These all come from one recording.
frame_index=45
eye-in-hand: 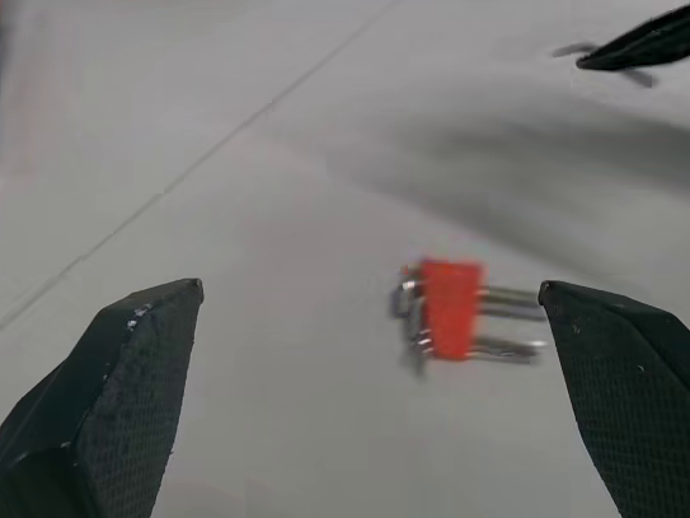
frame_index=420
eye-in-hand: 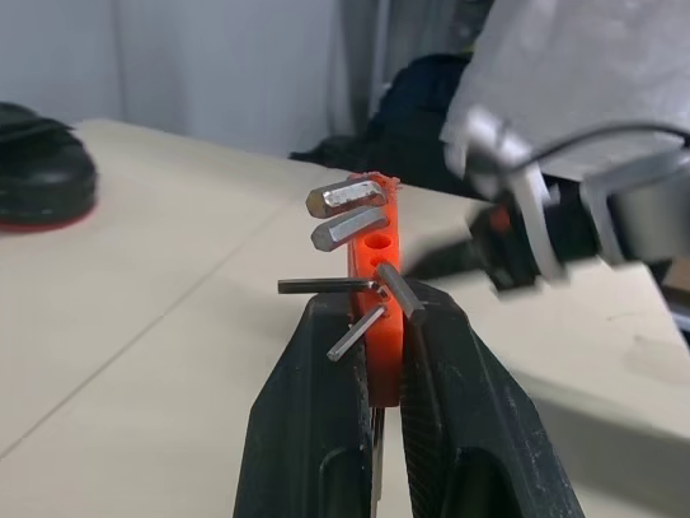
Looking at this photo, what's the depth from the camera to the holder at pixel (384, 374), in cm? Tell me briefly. Depth: 8.0 centimetres.
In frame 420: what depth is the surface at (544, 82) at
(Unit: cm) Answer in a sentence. It's roughly 69.7 centimetres from the lens.
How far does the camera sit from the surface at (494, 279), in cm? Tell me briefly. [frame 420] 29.8 centimetres.
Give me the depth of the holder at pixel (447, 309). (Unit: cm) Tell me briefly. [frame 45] Estimated at 21.0 centimetres.
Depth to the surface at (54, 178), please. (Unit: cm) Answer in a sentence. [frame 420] The surface at (54, 178) sits about 43.3 centimetres away.
